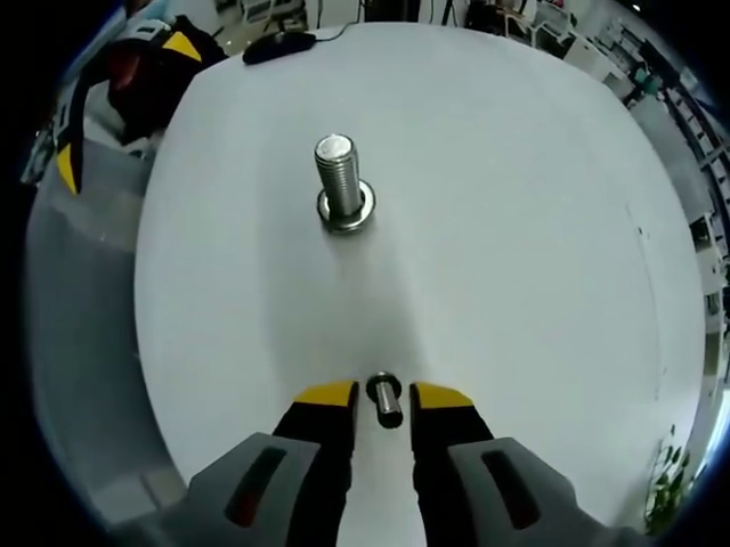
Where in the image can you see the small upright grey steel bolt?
(383, 401)

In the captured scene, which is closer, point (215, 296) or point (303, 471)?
point (303, 471)

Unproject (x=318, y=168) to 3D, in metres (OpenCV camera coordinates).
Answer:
(-0.025, -0.050, 0.100)

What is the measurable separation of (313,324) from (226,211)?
114 mm

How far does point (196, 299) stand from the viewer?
5.73 inches

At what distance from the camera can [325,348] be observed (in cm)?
14.0

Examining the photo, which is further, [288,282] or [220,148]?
[220,148]

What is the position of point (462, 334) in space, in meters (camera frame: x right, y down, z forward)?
(0.056, 0.035, 0.141)

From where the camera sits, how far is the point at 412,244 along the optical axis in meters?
0.154

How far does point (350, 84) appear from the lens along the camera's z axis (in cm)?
19.2

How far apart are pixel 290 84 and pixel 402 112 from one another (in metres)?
0.137

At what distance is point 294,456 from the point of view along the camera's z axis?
0.051 meters

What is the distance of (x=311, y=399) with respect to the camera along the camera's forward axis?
8.4cm

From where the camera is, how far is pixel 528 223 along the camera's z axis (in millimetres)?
159

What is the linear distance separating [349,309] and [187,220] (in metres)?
0.162

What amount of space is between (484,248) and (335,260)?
10.0 cm

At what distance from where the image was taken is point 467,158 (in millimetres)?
170

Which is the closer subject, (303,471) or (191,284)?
(303,471)
